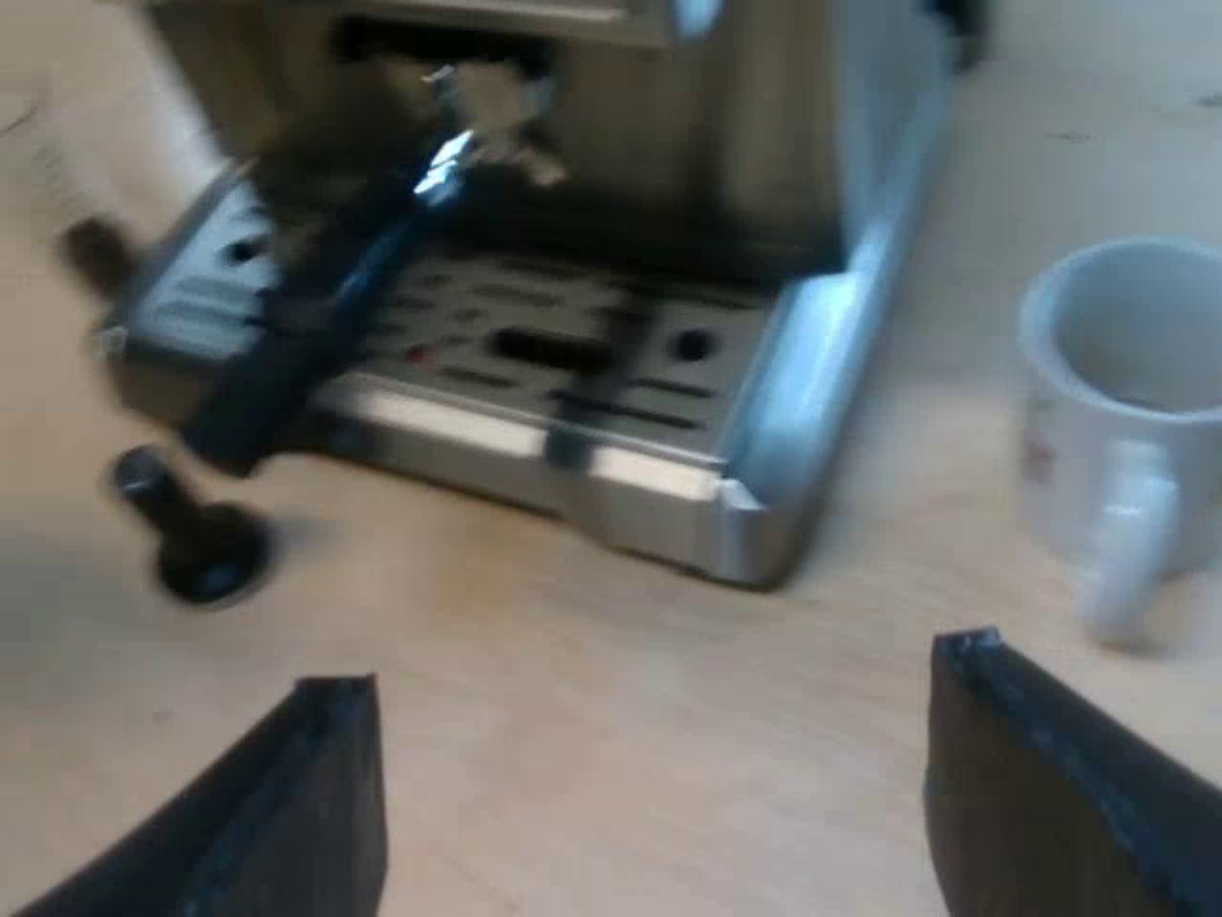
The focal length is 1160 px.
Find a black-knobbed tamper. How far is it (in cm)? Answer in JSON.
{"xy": [191, 532], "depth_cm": 47.2}
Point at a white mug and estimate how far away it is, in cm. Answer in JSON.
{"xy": [1127, 411], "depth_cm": 36.6}
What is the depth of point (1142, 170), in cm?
55.7
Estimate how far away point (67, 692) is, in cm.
47.9
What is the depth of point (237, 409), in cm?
33.5
